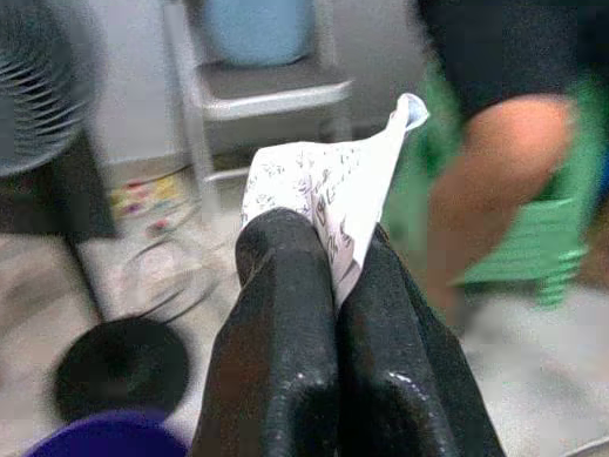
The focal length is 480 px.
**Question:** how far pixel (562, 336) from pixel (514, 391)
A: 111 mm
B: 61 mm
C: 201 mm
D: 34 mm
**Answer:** C

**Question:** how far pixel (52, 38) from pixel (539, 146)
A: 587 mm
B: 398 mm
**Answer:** A

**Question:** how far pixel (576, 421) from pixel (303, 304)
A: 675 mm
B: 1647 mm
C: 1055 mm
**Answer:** C

